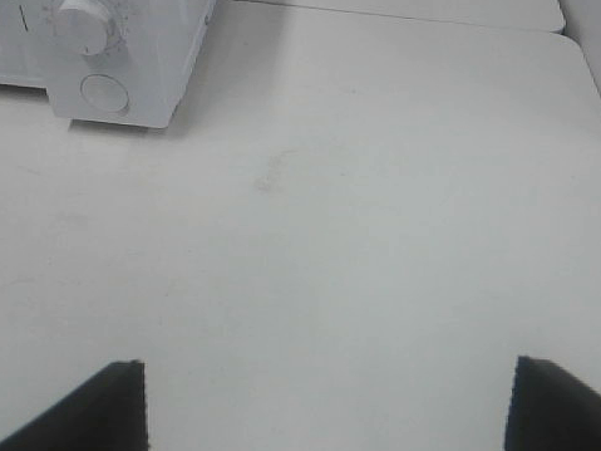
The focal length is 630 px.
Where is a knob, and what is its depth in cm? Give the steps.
Pixel: (87, 21)
Endpoints: (65, 44), (105, 4)
Span in the image = √((105 - 65)² + (44 - 4)²) = 57 px
Real span ≈ 3.9 cm
Distance = focal length × real span / span in the image = 630 × 3.9 / 57 = 43.1 cm
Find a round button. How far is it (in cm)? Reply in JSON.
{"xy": [106, 93], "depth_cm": 47.6}
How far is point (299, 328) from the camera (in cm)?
39.8
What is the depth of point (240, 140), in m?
0.519
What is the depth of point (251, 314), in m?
0.403
